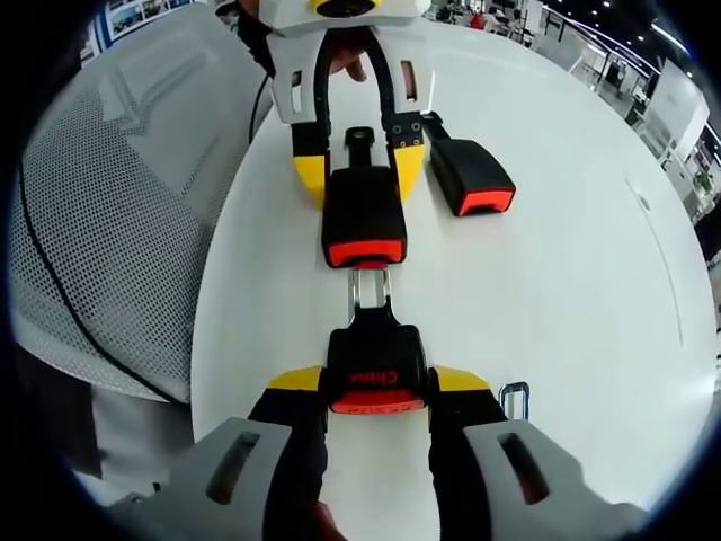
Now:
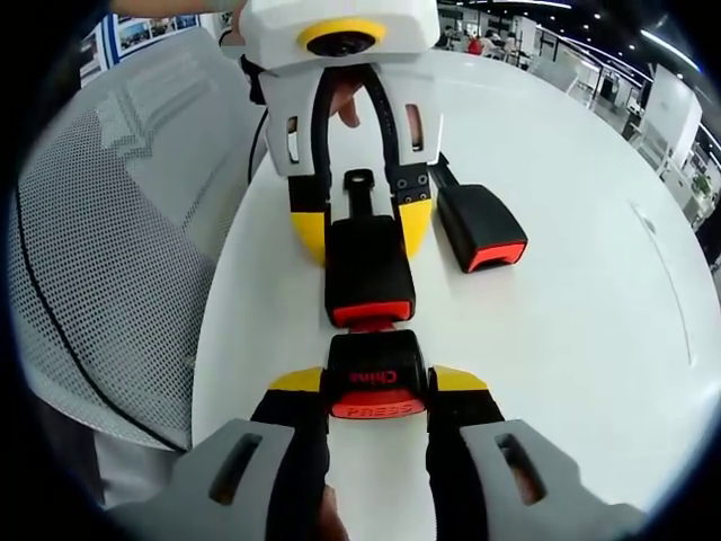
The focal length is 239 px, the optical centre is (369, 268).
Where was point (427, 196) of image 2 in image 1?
[420, 142]
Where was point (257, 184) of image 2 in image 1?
[258, 144]
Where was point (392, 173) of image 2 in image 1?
[388, 120]
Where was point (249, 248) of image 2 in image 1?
[250, 201]
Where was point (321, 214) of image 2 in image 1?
[321, 157]
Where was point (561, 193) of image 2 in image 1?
[555, 157]
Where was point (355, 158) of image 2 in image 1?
[356, 116]
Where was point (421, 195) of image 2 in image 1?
[415, 141]
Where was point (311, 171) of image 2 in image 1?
[313, 119]
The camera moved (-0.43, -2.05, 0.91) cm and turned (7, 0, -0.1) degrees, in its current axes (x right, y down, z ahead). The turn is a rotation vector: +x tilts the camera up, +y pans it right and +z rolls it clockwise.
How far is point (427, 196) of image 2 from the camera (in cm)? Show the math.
In image 1: (420, 142)
Lens distortion: too large to triangulate
Depth ~ 14.2 cm
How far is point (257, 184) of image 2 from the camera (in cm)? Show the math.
In image 1: (258, 144)
Lens distortion: too large to triangulate
Depth ~ 24.2 cm
